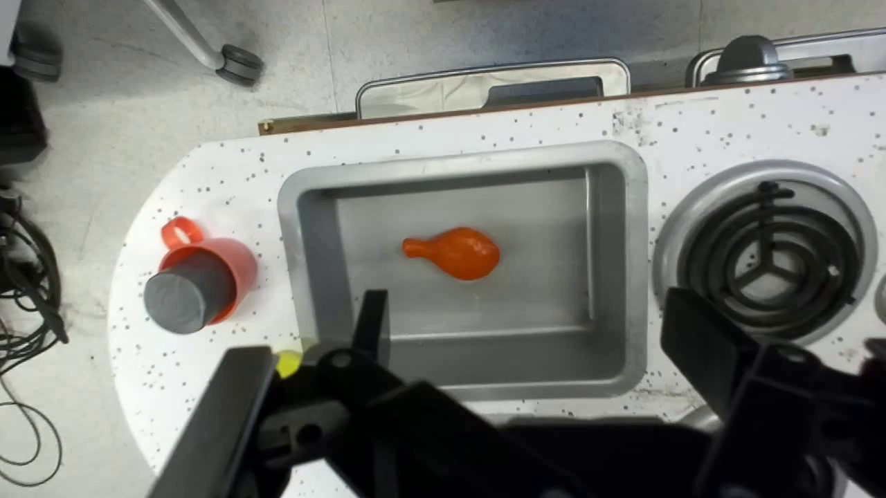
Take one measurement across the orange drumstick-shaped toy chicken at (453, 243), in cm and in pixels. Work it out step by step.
True size ≈ 3.7 cm
Edge pixels: (442, 270), (461, 227)
Apparent size = sqrt((461 - 442)^2 + (270 - 227)^2) = 47 px
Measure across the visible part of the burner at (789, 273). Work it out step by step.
True size ≈ 9.8 cm
Edge pixels: (709, 217), (839, 309)
Apparent size = sqrt((839 - 709)^2 + (309 - 217)^2) = 159 px
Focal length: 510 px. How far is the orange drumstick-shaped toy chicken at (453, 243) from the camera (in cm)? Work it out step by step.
Distance from the camera = focal length * true size / apparent size = 510 * 3.7 / 47 = 40.1 cm
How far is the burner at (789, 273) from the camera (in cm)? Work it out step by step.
Distance from the camera = focal length * true size / apparent size = 510 * 9.8 / 159 = 31.4 cm
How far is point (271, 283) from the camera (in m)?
0.388
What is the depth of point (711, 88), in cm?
31.7
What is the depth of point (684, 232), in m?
0.324
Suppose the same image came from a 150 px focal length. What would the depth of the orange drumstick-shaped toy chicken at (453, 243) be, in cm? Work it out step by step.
Distance from the camera = focal length * true size / apparent size = 150 * 3.7 / 47 = 11.8 cm
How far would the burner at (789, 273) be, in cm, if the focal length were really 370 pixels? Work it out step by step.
Distance from the camera = focal length * true size / apparent size = 370 * 9.8 / 159 = 22.8 cm
